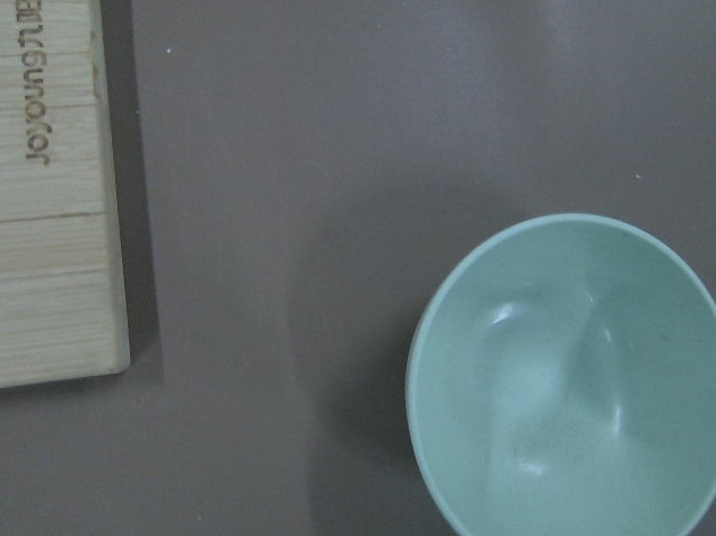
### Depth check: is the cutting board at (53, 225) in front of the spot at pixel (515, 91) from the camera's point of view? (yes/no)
yes

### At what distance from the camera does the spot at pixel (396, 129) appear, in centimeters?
25.1 centimeters

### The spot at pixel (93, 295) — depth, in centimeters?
20.7 centimeters

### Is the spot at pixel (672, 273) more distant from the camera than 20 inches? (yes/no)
no

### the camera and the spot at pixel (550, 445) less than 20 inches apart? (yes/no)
yes

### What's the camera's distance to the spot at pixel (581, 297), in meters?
0.240 meters

